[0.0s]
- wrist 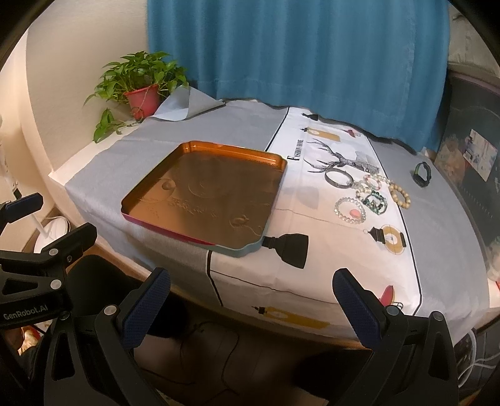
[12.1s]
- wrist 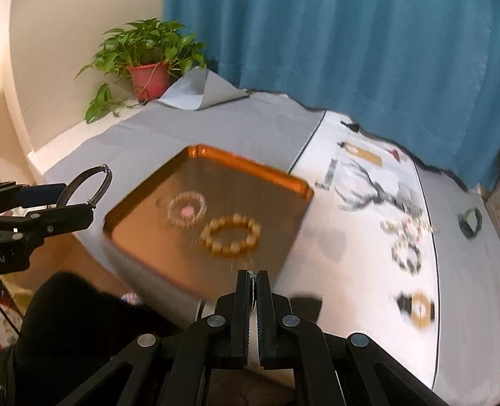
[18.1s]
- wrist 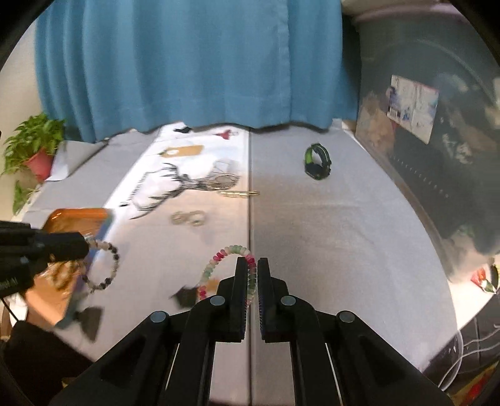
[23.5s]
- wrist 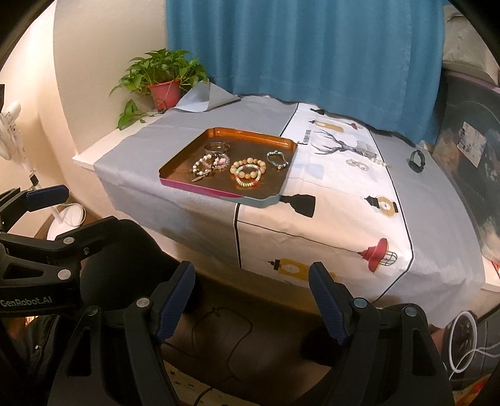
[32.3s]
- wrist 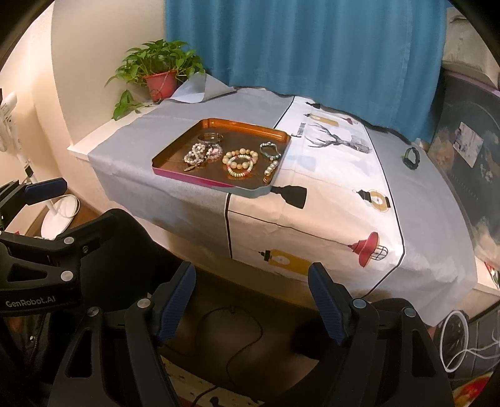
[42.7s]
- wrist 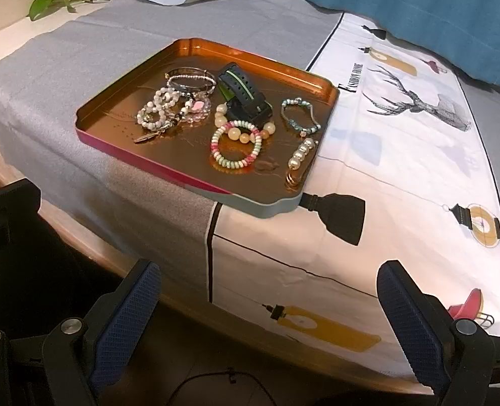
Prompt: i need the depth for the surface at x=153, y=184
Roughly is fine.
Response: 11 inches

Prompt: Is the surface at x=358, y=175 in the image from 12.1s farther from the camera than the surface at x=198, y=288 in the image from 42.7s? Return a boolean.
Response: true

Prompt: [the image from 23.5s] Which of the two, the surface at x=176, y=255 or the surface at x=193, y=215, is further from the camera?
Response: the surface at x=176, y=255

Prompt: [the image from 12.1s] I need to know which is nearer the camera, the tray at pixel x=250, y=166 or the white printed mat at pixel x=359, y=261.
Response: the white printed mat

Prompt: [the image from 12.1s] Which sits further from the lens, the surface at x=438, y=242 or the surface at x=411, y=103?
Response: the surface at x=411, y=103

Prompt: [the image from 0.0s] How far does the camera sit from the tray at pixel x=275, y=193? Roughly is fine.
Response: 13 inches

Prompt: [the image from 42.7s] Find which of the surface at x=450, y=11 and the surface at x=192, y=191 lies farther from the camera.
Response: the surface at x=450, y=11

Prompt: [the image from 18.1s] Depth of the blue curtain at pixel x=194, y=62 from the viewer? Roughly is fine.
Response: 16 inches

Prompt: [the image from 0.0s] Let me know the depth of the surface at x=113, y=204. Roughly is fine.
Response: 12 inches

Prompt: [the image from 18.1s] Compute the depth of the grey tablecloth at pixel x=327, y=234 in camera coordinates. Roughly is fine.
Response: 11 inches

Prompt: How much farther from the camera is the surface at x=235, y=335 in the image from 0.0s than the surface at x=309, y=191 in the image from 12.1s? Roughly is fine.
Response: 9 inches

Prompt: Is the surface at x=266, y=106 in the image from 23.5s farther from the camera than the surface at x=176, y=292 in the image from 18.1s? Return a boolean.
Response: true

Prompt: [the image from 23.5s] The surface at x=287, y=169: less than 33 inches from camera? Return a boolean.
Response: true

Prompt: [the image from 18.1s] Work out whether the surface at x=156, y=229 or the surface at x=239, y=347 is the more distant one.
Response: the surface at x=156, y=229

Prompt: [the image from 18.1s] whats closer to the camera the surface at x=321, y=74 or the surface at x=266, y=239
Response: the surface at x=266, y=239

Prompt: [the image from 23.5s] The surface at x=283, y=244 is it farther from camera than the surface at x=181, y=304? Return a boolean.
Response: true

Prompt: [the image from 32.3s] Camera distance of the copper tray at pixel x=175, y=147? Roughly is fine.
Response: 16 inches

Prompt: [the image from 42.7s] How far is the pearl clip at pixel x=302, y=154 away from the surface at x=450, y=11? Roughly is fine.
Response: 23 inches

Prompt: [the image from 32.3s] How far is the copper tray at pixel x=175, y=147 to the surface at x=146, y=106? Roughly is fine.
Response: 20 inches

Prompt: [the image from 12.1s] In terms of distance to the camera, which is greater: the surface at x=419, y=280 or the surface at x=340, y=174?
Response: the surface at x=340, y=174

